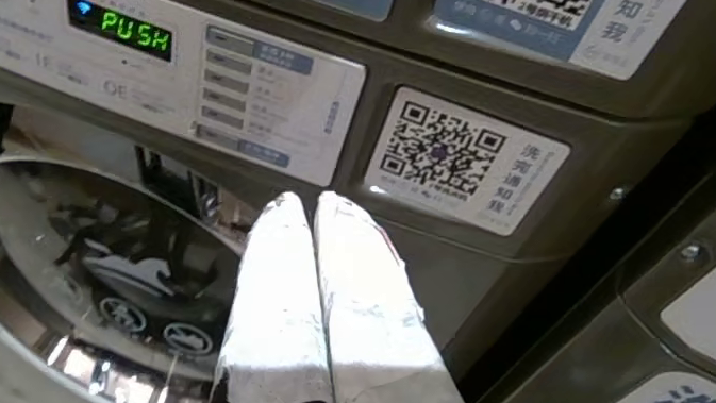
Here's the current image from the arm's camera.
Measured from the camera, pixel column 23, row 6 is 0.414 m away.
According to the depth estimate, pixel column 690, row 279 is 0.438 m from the camera.
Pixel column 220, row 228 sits 0.553 m from the camera.
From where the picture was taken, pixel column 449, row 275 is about 0.512 m away.
